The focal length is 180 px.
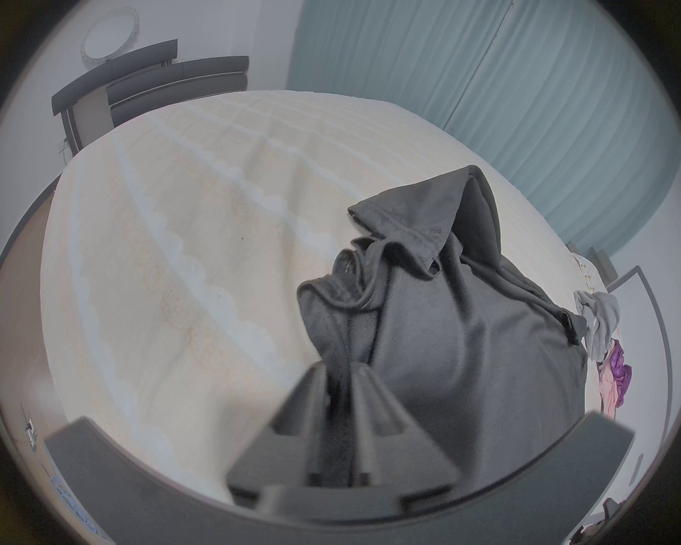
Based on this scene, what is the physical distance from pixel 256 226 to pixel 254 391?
0.10 meters

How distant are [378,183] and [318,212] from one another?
0.303 ft

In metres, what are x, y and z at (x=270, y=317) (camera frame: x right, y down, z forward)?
(-0.036, 0.023, 0.090)

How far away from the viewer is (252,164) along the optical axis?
0.495 feet

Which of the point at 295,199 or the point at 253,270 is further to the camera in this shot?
the point at 295,199

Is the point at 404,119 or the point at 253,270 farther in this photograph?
the point at 404,119

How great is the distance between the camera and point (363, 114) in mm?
385

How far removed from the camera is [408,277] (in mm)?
110

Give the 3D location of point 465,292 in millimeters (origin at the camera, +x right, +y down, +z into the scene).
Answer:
(91, 14, 116)

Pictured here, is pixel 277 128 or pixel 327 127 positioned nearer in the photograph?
pixel 277 128

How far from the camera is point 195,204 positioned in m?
0.11

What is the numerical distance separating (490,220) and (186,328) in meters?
0.21

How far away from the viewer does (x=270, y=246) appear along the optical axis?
0.11 m

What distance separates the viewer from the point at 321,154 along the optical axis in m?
0.19

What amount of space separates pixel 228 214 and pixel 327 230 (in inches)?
2.88

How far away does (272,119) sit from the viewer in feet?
0.74

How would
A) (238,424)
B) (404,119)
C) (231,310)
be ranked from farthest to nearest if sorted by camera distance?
(404,119)
(231,310)
(238,424)

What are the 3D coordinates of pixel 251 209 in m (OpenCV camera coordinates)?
(-0.065, -0.046, 0.123)

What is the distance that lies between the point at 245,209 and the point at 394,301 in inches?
4.74

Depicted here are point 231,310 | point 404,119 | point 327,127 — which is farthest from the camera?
point 404,119

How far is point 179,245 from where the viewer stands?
0.09 metres

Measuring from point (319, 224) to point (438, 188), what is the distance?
0.09 metres

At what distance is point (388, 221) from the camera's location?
119 millimetres
